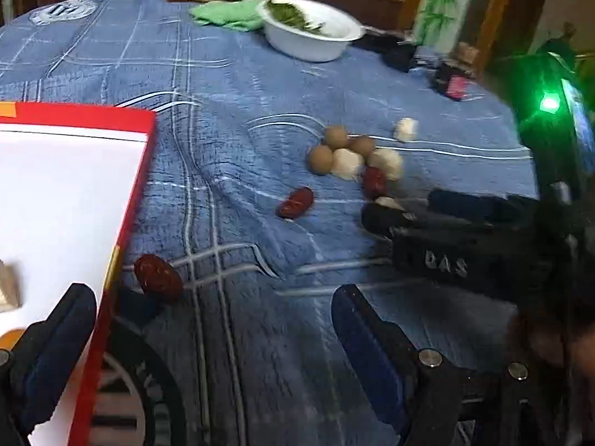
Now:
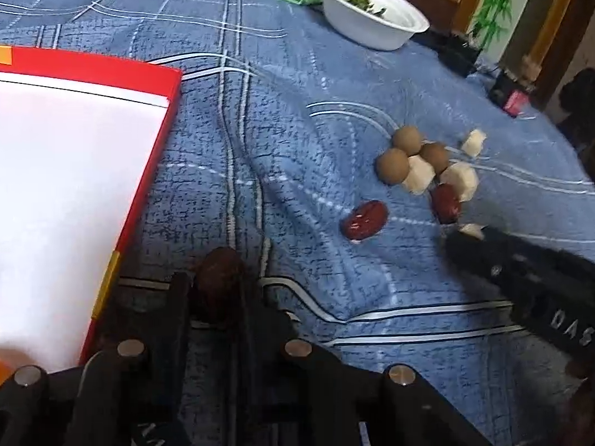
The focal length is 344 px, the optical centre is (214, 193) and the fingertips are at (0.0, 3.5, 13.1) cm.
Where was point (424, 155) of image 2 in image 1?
[352, 147]
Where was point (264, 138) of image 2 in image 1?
[208, 151]
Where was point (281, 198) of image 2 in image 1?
[225, 193]
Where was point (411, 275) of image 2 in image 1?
[334, 239]
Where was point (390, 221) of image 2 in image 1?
[319, 202]
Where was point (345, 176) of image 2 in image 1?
[277, 172]
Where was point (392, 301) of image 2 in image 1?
[318, 258]
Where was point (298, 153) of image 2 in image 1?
[234, 158]
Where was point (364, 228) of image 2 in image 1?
[295, 209]
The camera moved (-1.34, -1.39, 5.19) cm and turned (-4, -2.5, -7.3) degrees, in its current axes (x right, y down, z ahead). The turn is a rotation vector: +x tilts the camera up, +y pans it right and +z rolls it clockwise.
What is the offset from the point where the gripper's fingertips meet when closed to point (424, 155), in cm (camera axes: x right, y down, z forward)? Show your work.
Same point in image 1: (352, 147)
Lens distortion: too large to triangulate
Estimated depth ≈ 19.0 cm
Right of the camera ≈ 13.5 cm
Down from the camera ≈ -2.5 cm
From the fingertips = (right, down, depth) - fingertips = (13.5, -2.5, 19.0) - (0.0, 3.5, 13.1) = (13.5, -6.0, 5.9) cm
Is that point where the fingertips would close? no
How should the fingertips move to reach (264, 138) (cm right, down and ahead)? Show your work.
Same point in image 1: (208, 151)
Lens distortion: small
Without the rotation = (208, 151) rotated by (4, 2.5, 7.3) degrees = (230, 127)
Disparity in x = 230 - 264 = -34 px
Pixels from centre = 230 - 214 = 16 px
Depth = (focal length × move right - pixels from centre × move ahead) / disparity = (344 × (-1.34) - 16 × 5.19) / (-34) = (-460.96 - 83.04) / (-34) = -544 / (-34) = 16.0 cm
Right of the camera = (x - centre x) × depth / focal length = (264 - 214) × 16.0 / 344 = 2.3 cm
Down from the camera = (y - centre y) × depth / focal length = (138 - 193) × 16.0 / 344 = -2.6 cm
From the fingertips = (right, down, depth) - fingertips = (2.3, -2.6, 16.0) - (0.0, 3.5, 13.1) = (2.3, -6.1, 2.9) cm
Is that point where the fingertips would close? no
